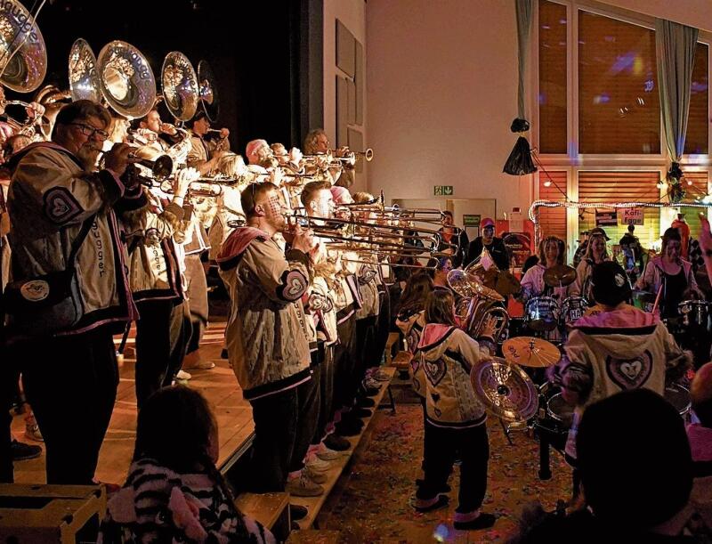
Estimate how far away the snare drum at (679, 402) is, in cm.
382.0
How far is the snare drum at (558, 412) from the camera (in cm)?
437.7
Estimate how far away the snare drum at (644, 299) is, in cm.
729.7
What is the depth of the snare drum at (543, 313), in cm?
630.5
